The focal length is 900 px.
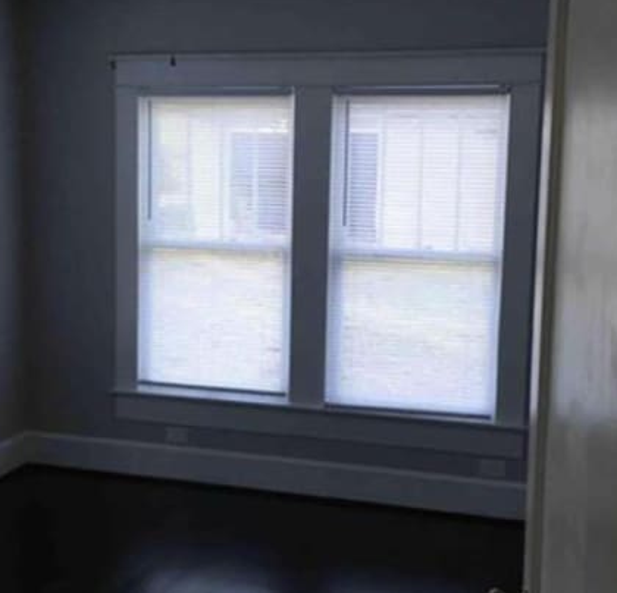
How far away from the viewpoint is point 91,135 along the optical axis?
15.6ft

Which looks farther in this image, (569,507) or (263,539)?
(263,539)

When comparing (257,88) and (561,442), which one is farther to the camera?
(257,88)

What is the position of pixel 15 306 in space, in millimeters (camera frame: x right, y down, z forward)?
(-1610, 53, 4893)

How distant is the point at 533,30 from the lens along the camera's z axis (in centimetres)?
419

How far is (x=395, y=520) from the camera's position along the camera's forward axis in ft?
14.6

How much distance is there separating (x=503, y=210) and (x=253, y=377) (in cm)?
152

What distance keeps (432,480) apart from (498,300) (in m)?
0.96

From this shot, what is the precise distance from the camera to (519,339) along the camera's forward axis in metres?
4.33

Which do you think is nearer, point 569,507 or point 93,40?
point 569,507

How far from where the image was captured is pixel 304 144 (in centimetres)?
443

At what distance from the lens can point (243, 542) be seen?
13.5ft

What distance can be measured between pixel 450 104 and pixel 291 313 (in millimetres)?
1277

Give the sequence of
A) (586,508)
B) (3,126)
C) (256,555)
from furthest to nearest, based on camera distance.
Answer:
(3,126), (256,555), (586,508)

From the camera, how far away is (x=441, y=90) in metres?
4.29

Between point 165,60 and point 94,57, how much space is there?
16.6 inches

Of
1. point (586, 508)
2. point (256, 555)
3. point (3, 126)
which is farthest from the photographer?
point (3, 126)

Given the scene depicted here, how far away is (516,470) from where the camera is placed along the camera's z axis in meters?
4.44

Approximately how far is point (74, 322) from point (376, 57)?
215 cm

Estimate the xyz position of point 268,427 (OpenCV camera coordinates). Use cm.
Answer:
(-21, 68, 470)

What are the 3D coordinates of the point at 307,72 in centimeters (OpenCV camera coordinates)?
(0, -109, 440)

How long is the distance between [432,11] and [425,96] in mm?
399

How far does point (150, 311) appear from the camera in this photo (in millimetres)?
4834
